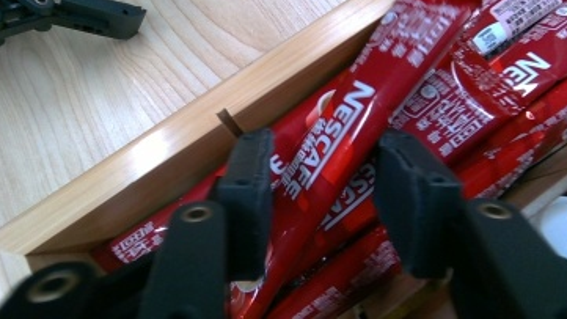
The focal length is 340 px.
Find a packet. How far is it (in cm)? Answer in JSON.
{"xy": [435, 5], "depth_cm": 8.2}
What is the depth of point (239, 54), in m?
0.192
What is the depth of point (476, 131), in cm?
10.4
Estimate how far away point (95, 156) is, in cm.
18.4
